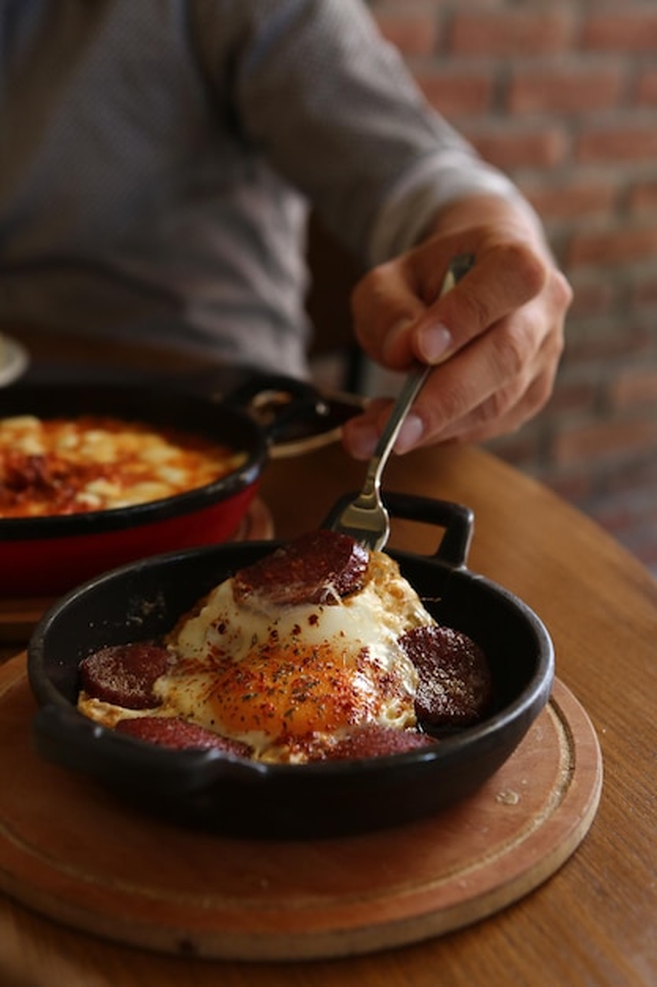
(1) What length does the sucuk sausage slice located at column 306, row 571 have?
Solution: Probably 4 cm.
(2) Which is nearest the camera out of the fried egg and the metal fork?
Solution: The closer one is the fried egg.
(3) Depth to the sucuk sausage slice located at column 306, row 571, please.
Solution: I'd estimate 59 cm.
